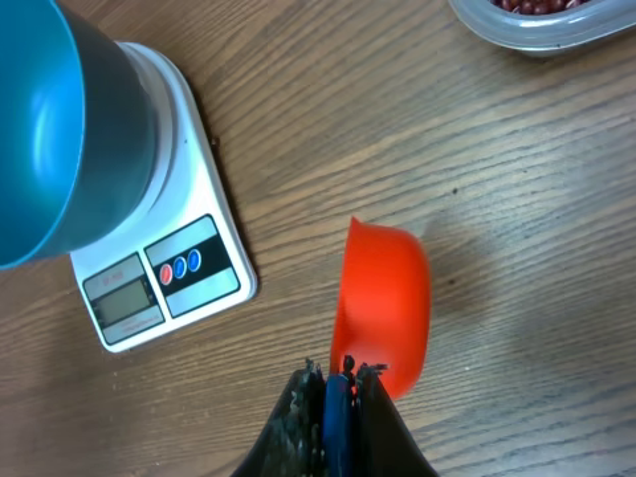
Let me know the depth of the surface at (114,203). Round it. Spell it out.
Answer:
Twenty-six centimetres
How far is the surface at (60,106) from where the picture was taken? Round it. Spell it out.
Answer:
Thirty-two centimetres
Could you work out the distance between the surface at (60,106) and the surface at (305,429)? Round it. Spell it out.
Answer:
Thirty-four centimetres
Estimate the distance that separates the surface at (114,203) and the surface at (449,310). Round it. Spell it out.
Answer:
Twenty centimetres
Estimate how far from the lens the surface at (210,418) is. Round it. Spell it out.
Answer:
Thirty-two centimetres
